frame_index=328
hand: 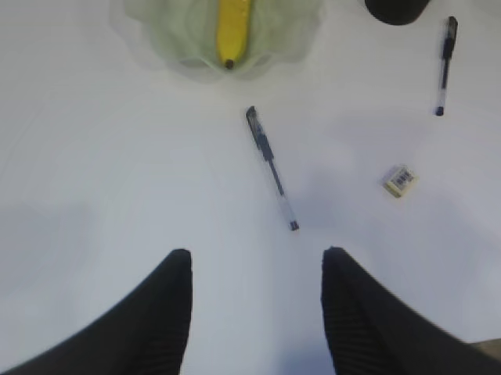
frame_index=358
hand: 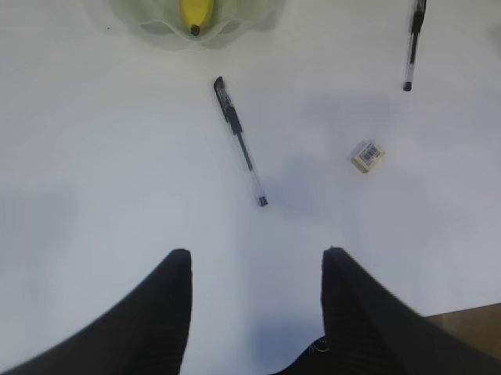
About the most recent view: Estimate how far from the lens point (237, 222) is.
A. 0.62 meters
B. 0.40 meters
B
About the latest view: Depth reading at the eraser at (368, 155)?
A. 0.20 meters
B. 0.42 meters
B
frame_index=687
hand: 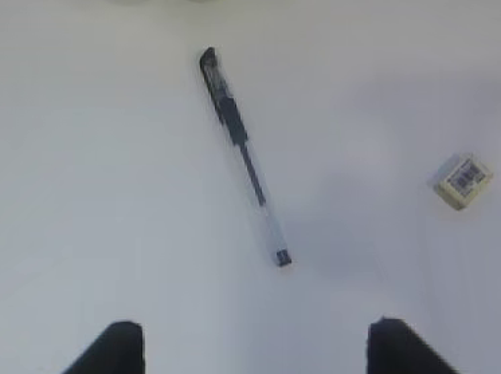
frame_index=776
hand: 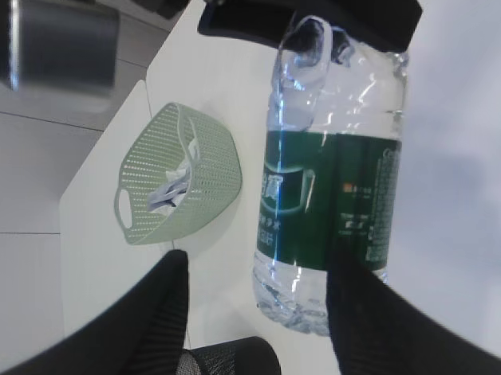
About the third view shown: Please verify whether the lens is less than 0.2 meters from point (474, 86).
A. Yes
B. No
B
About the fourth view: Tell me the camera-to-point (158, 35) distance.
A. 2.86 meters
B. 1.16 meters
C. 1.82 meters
C
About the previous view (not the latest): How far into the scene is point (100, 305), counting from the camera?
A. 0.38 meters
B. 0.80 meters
A
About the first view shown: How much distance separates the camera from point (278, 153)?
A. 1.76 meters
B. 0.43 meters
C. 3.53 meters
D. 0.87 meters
B
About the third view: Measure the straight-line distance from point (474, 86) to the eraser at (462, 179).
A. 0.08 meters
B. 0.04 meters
A
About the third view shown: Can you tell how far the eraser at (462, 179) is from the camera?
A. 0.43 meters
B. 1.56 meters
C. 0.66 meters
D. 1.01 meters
A
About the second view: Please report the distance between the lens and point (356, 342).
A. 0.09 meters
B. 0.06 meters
A
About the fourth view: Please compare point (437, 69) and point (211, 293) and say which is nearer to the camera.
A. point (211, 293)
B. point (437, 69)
B
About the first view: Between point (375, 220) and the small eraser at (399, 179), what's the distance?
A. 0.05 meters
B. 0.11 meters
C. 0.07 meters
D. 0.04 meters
A
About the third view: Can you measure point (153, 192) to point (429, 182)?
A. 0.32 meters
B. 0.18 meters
B
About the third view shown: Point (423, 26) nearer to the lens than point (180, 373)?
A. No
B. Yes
A
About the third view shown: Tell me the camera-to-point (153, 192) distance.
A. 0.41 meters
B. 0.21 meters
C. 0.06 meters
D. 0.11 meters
A
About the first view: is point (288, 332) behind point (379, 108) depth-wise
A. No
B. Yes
A
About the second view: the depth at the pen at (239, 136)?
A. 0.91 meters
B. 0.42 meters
B
